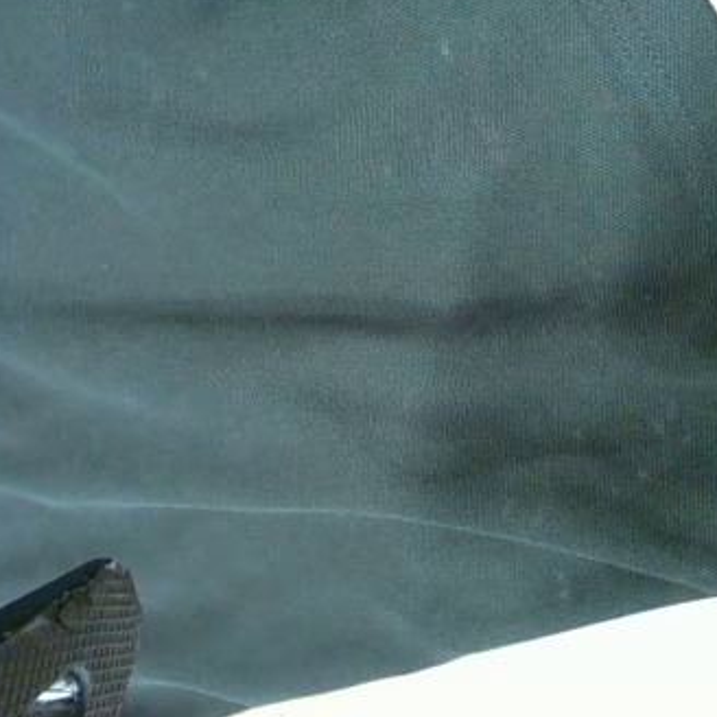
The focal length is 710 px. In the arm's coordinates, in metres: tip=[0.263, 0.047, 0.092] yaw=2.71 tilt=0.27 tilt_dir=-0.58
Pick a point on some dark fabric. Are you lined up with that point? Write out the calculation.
Dark fabric: pixel (344, 307)
Going straight down, the gripper lands at: (571, 330)
Offset right in the picture ≈ -0.066 m
Offset up in the picture ≈ -0.001 m
Picture right, in the arm's axes = (cos(yaw), sin(yaw)) = (cos(2.71), sin(2.71)) = (-0.908, 0.418)
Picture up, in the arm's axes = (-sin(yaw), cos(yaw)) = (-0.418, -0.908)
Move = offset right × picture right + offset up × picture up = -0.066 × (-0.908, 0.418) + (-0.001) × (-0.418, -0.908) = (0.060, -0.027) m
New position = tip + move = (0.263, 0.047) + (0.060, -0.027) = (0.323, 0.020) m
Length of the move = √(0.060² + (-0.027)²) = 0.066 m
Lined up (within 0.02 m)? 0.066 ≥ 0.02, so no
